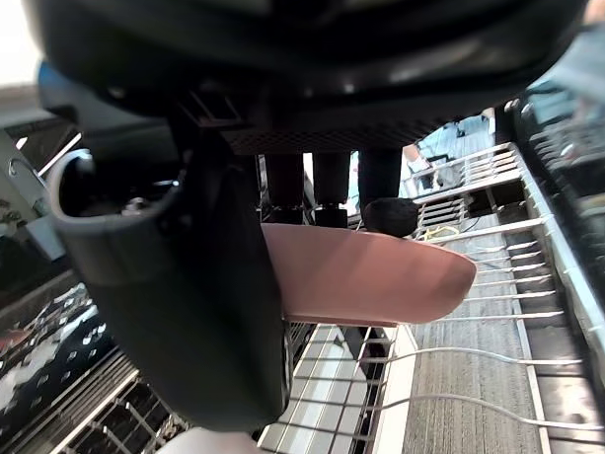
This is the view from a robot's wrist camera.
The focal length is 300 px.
The range from the camera to the spot at (281, 406) is 0.079 meters.
Seen from the camera, the spot at (285, 395) lies at a depth of 0.082 meters.
Seen from the camera, the spot at (461, 119) lies at a depth of 0.063 meters.
Measured point to point, the spot at (146, 298) and the spot at (269, 227) are 0.040 meters apart.
Of the two, the spot at (244, 245) and the spot at (269, 227), the one nearest the camera is the spot at (244, 245).
Measured in 3D, the distance from the spot at (244, 245) to the spot at (461, 119) is 0.053 meters.
